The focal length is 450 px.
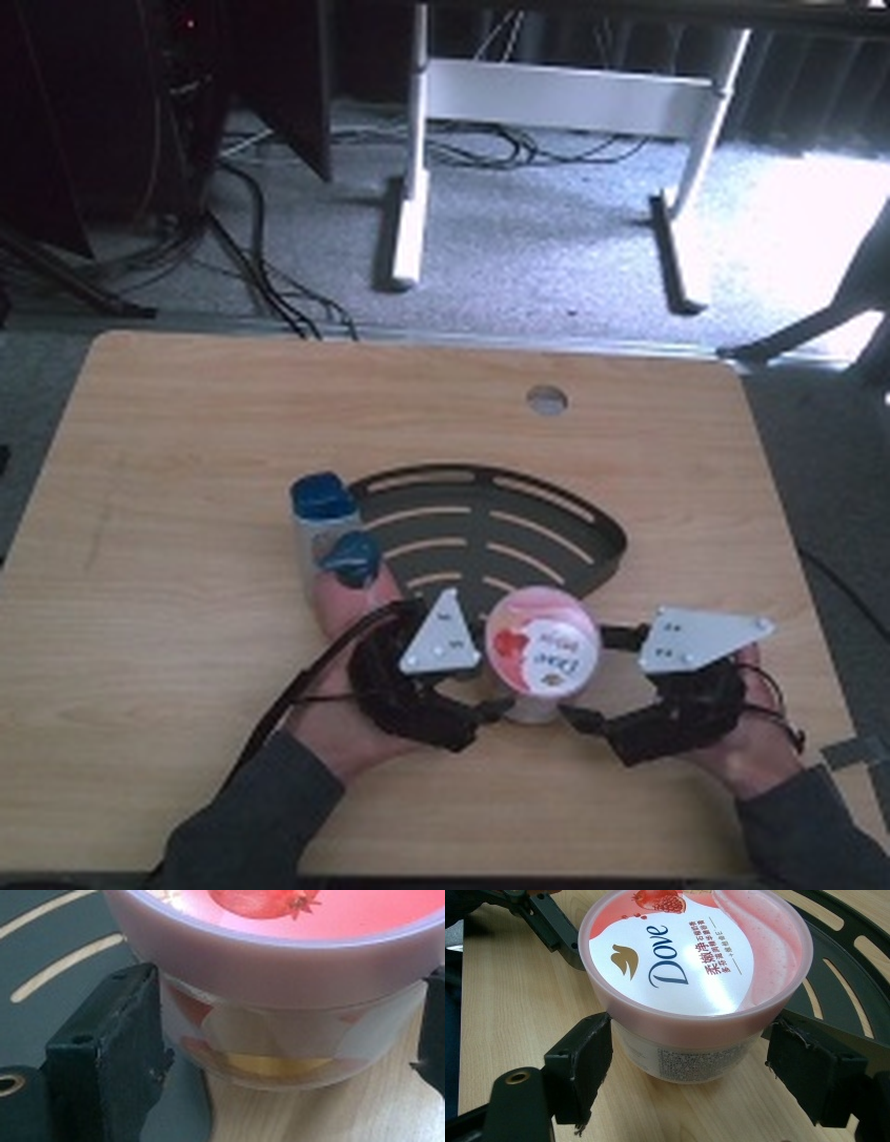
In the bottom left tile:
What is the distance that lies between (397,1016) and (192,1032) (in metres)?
0.047

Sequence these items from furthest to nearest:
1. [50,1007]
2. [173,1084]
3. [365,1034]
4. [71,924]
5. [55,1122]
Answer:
[71,924] > [50,1007] > [173,1084] > [365,1034] > [55,1122]

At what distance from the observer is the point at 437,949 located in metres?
0.076

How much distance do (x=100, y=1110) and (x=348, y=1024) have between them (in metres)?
0.049

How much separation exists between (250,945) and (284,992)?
0.013 metres

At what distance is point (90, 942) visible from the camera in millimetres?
217

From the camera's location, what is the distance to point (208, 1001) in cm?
8.9

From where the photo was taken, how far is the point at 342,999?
0.258 ft

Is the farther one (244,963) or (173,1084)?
(173,1084)

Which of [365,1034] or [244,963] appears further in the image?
[365,1034]

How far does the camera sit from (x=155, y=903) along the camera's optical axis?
7.4cm

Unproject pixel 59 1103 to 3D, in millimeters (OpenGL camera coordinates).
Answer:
(-24, -13, -70)

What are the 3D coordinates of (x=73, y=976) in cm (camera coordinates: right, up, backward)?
(-6.6, 1.8, -20.7)

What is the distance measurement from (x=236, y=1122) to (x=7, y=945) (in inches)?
5.55

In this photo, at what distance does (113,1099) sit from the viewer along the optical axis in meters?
0.073

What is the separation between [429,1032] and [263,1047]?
3.4cm

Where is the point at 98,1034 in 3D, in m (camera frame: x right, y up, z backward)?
(-0.019, -0.003, -0.070)

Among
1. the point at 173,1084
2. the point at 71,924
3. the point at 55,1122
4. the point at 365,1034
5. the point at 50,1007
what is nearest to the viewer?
the point at 55,1122

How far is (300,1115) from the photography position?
16.5 centimetres

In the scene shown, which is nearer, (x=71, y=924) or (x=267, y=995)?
(x=267, y=995)

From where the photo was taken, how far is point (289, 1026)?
88 millimetres

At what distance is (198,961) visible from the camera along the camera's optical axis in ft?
0.258

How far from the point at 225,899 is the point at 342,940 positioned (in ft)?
0.067
